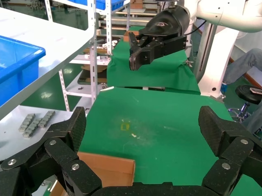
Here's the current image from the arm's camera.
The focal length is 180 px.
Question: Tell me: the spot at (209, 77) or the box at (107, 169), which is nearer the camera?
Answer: the box at (107, 169)

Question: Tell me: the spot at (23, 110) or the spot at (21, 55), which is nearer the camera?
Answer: the spot at (21, 55)

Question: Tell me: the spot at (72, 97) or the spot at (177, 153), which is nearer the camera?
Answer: the spot at (177, 153)

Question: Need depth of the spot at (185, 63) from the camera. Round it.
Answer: 52 inches

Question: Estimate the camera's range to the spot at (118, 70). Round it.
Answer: 55 inches

